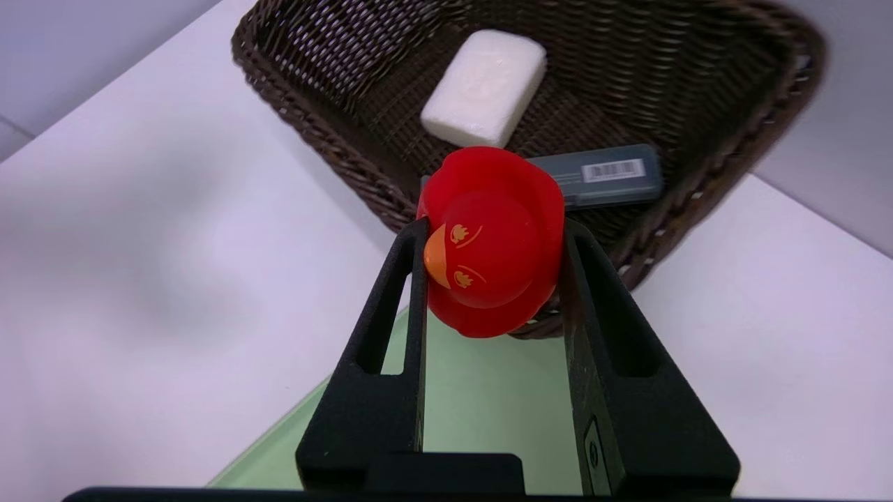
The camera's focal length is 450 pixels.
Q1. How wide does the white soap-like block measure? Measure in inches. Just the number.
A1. 2.4

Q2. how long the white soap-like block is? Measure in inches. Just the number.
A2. 3.5

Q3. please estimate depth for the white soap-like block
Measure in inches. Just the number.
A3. 11.8

